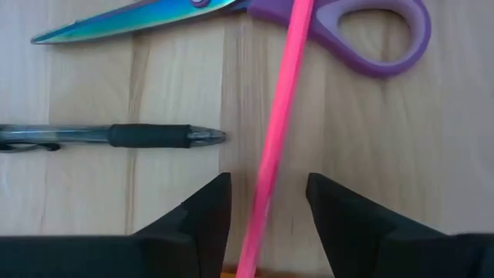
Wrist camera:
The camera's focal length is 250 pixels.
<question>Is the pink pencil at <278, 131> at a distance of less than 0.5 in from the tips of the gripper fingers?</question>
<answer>no</answer>
